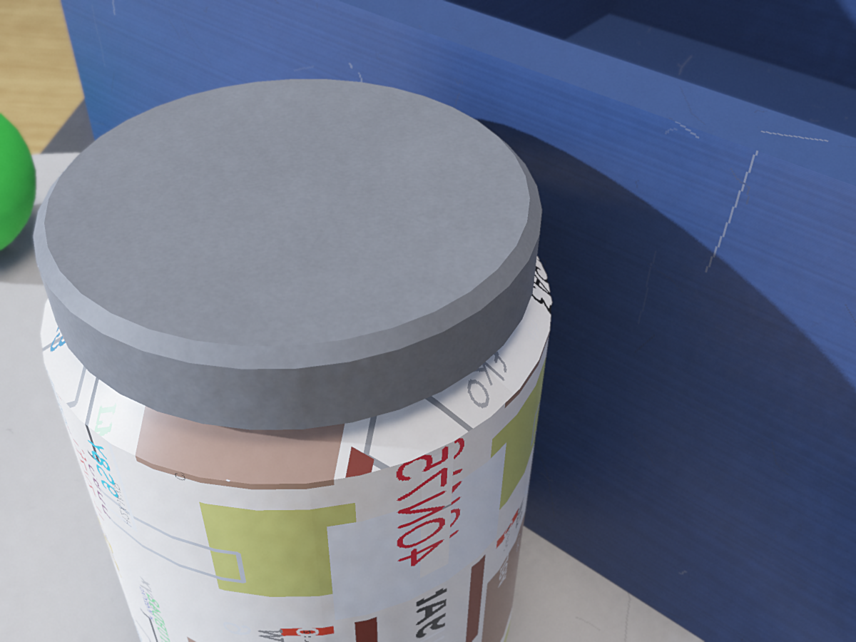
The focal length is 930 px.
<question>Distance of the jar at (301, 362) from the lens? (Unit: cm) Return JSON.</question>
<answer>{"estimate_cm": 11.5}</answer>
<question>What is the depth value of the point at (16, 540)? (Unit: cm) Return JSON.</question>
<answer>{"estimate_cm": 23.0}</answer>
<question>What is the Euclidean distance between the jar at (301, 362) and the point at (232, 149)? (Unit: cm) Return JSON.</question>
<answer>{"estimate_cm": 5.1}</answer>
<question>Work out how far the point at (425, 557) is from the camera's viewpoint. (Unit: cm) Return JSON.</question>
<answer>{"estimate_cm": 14.5}</answer>
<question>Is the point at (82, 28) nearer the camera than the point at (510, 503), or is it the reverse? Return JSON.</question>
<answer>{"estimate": "point at (510, 503)"}</answer>
